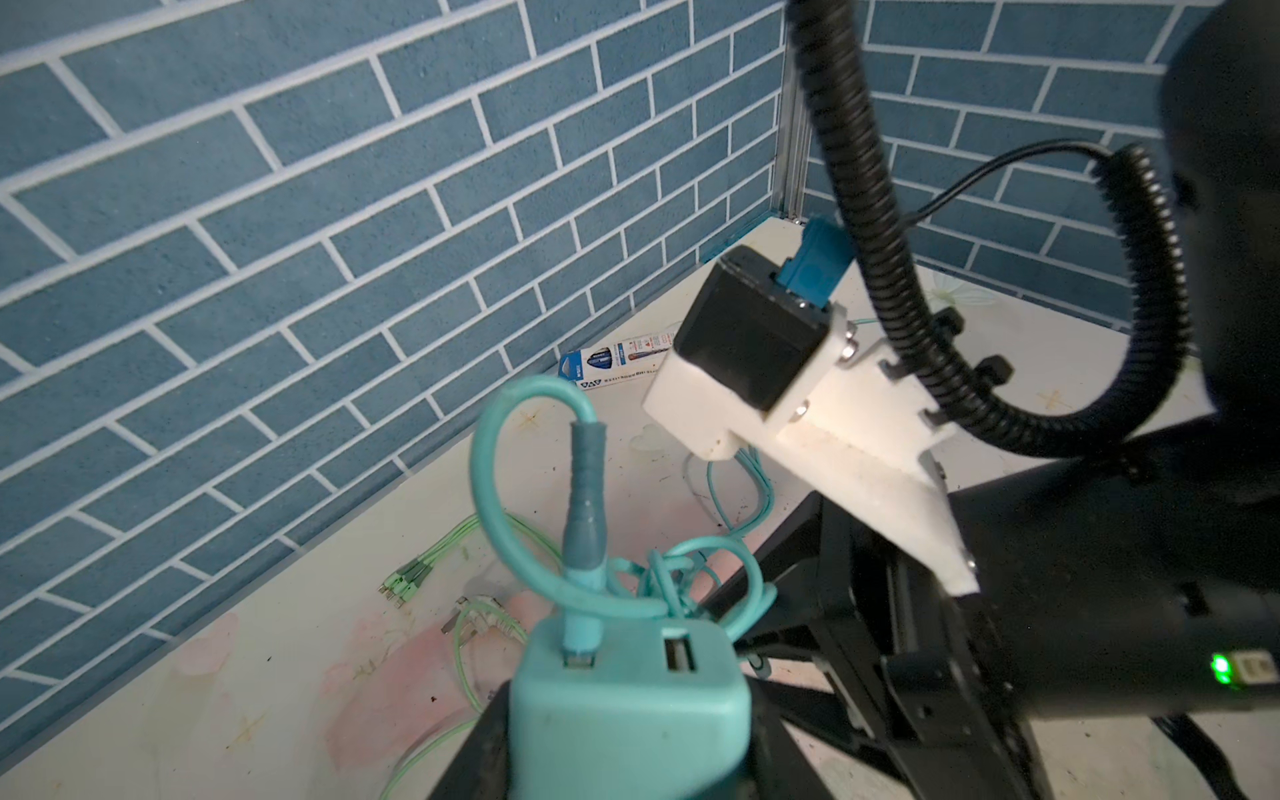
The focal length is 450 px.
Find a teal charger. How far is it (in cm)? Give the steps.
Position in the image: (624, 726)
Endpoints: (510, 707), (750, 707)
Apparent span = 750 - 510 = 240 px
Real span ≈ 3.9 cm
Distance from the camera = focal length · real span / apparent span = 450 · 3.9 / 240 = 7.3 cm
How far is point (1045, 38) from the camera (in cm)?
40.9
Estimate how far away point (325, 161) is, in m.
0.32
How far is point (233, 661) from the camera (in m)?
0.38
